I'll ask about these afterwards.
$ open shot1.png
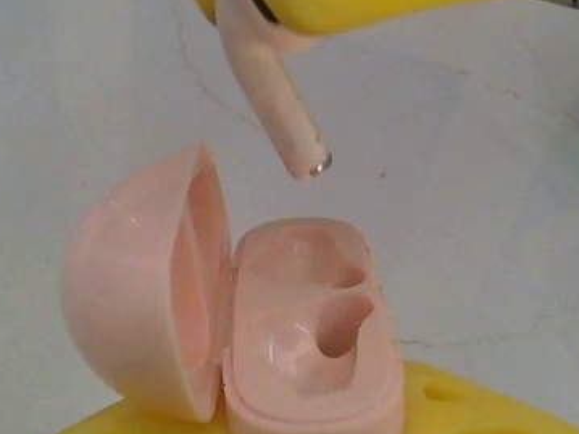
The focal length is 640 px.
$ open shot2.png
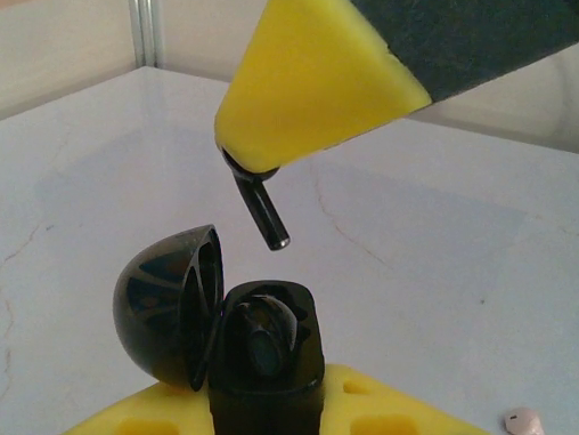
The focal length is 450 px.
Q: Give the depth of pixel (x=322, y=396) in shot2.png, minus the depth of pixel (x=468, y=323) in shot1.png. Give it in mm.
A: -214 millimeters
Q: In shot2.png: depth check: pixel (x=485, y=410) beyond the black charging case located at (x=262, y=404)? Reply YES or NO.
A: YES
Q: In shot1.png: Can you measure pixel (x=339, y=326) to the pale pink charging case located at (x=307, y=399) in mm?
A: 15 millimeters
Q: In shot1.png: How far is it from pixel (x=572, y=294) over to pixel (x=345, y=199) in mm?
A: 120 millimeters
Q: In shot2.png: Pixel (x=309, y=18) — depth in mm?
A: 76 millimeters
